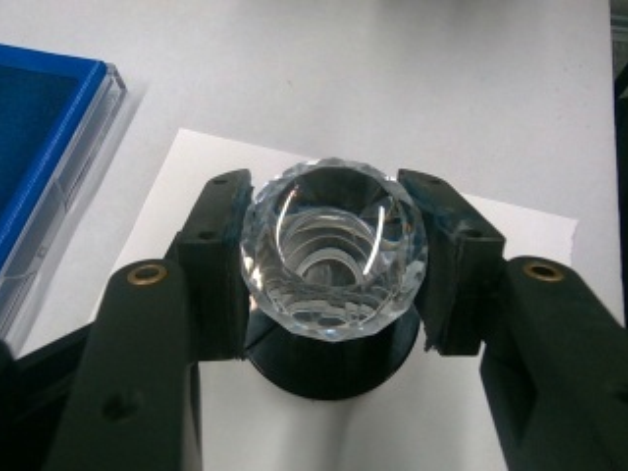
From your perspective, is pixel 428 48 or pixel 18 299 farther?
pixel 428 48

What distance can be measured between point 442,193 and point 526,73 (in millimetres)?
109

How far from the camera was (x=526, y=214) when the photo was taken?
0.148 m

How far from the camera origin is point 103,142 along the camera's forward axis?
160 mm

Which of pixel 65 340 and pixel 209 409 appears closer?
pixel 65 340

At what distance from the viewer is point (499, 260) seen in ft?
0.263

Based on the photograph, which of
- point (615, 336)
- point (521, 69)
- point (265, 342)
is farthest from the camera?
point (521, 69)

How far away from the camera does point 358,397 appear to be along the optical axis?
124 millimetres

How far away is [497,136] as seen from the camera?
161 millimetres

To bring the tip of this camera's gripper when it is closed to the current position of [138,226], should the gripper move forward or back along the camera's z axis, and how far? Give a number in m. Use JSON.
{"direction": "forward", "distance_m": 0.038}

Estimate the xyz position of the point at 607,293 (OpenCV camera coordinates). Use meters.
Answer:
(0.094, 0.019, 0.138)

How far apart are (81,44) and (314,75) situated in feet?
0.336

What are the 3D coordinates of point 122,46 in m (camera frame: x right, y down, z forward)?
(-0.082, -0.081, 0.179)

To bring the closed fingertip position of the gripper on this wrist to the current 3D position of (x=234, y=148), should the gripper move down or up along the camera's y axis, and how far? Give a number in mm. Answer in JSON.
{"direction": "up", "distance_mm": 28}

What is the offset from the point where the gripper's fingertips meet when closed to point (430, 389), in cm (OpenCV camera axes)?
(3.2, 5.0, 1.8)

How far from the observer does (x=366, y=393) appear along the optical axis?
0.124 m

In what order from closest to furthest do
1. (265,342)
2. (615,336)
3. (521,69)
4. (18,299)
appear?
(615,336) → (265,342) → (18,299) → (521,69)

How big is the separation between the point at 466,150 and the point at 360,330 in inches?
4.02

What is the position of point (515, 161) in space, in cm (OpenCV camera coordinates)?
(7.3, -2.7, 15.6)

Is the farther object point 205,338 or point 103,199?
point 103,199

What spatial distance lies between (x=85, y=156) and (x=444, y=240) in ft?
0.432

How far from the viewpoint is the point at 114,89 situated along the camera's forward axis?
0.162 metres

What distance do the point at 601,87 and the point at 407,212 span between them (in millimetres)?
133

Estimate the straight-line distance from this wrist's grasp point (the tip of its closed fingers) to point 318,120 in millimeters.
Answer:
68

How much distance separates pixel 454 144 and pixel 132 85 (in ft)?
0.424

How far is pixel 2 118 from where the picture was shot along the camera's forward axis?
14.7cm

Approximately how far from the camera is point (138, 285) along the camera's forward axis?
74mm
